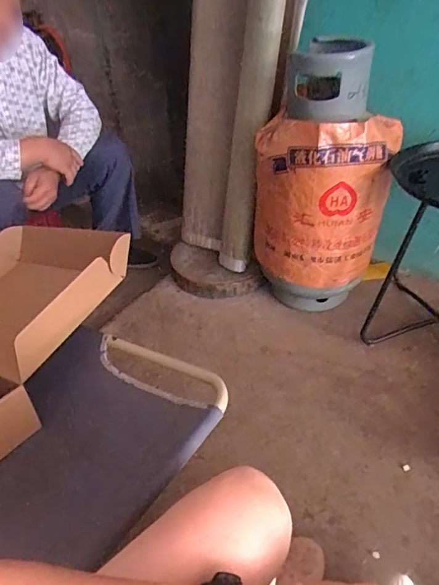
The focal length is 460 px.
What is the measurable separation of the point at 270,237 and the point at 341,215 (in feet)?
0.693

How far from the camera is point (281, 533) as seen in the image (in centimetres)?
40.3

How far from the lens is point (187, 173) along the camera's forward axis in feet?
5.170

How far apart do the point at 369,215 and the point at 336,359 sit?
37.3 centimetres

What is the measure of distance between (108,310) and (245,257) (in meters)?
0.481

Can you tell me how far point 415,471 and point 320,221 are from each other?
0.589 meters

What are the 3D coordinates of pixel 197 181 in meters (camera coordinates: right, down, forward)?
(-0.076, -0.385, 1.605)

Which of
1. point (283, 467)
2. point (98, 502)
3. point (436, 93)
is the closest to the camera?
point (98, 502)

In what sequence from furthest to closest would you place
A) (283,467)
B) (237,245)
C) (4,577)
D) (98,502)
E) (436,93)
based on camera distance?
(237,245)
(436,93)
(283,467)
(98,502)
(4,577)

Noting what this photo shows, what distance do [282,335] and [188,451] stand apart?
0.711 metres

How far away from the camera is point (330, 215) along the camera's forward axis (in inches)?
43.66

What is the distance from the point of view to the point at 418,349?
48.09 inches

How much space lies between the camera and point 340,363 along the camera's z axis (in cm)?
117.9

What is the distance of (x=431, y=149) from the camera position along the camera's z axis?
1.123 metres

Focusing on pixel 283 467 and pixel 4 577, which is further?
pixel 283 467

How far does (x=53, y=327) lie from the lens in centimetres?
71.6

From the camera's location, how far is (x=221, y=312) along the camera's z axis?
1.376m

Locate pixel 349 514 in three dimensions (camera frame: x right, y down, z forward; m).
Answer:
(0.247, 0.423, 0.878)

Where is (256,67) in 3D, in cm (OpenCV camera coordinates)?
(9.7, -59.4, 121.7)

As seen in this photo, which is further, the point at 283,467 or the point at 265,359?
the point at 265,359

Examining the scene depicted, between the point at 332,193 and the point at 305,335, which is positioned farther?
the point at 305,335

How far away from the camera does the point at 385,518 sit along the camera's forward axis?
0.873m

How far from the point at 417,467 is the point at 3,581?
873mm
